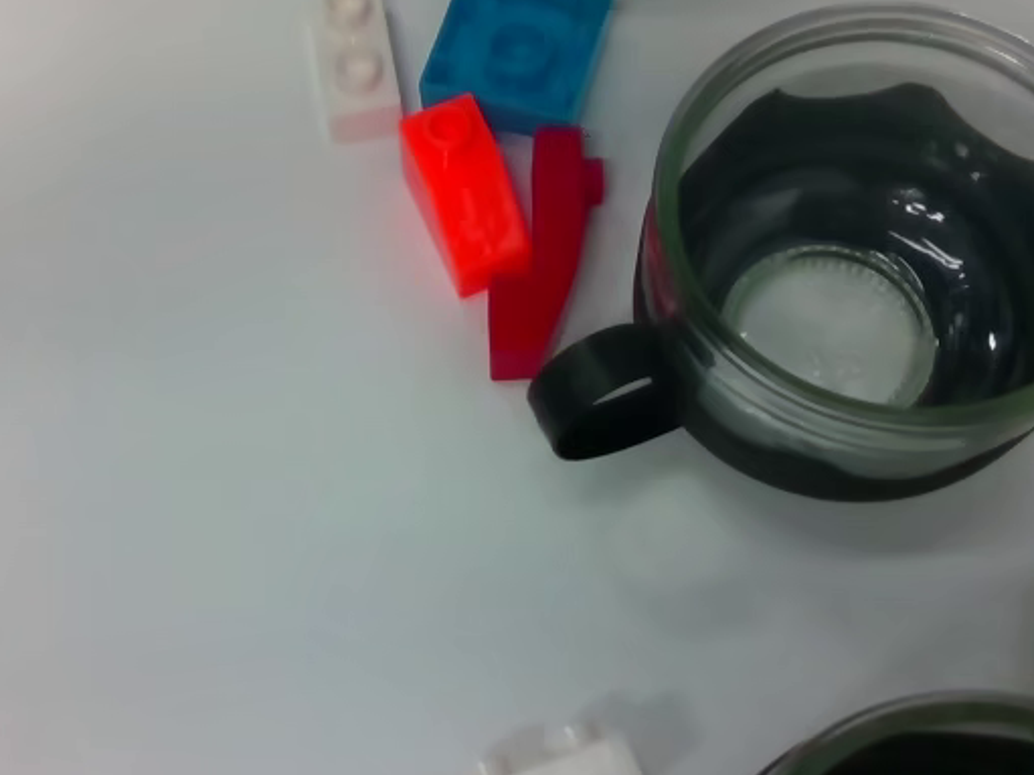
Query: Width across the red block near (452, 162), please.
Result: 1.8 cm
